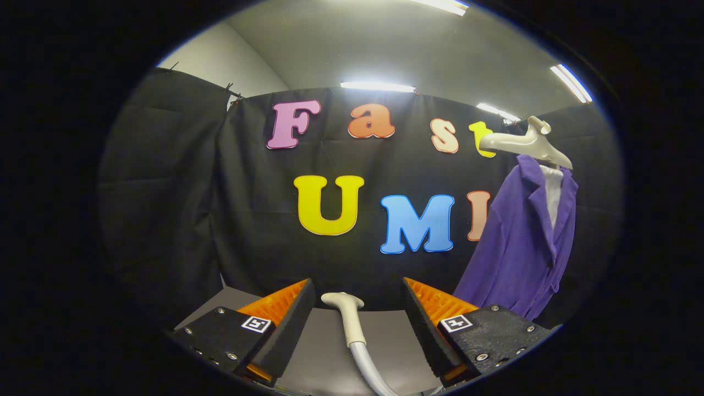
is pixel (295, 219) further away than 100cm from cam no
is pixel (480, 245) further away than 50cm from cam no
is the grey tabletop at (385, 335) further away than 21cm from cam yes
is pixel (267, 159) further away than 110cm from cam no
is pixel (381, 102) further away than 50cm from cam yes
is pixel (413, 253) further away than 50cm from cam yes
